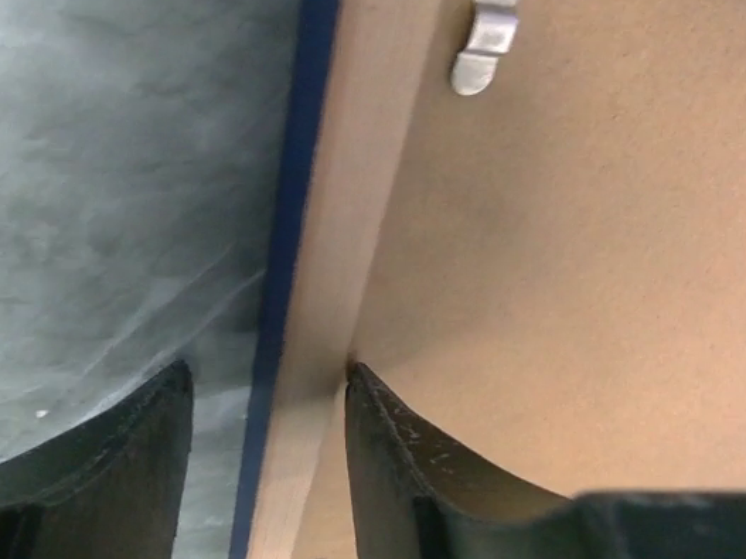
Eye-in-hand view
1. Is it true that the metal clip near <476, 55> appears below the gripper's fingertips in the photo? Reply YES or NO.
NO
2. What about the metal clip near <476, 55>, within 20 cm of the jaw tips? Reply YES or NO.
YES
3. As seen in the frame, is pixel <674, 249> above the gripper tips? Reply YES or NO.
YES
